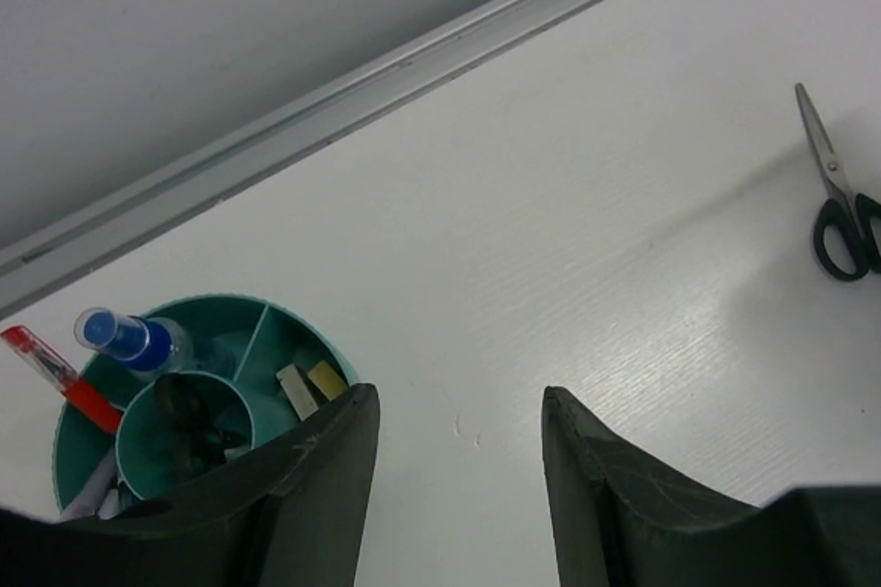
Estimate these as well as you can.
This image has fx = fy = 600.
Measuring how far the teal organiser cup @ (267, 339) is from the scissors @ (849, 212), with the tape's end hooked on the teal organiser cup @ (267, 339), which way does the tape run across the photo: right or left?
Right.
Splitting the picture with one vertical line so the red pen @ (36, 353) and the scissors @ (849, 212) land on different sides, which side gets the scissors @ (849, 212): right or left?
Right.
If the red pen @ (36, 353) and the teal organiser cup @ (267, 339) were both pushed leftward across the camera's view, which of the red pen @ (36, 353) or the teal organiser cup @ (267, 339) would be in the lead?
The red pen.
